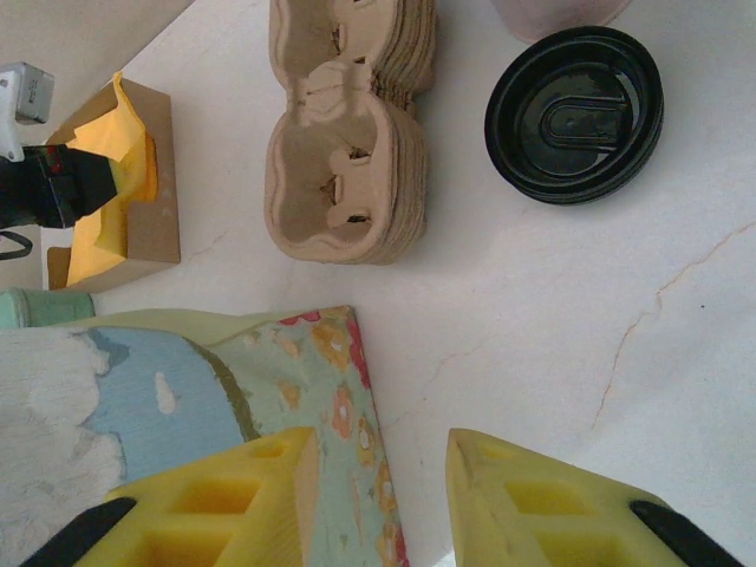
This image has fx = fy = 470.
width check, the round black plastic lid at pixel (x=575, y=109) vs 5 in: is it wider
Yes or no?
no

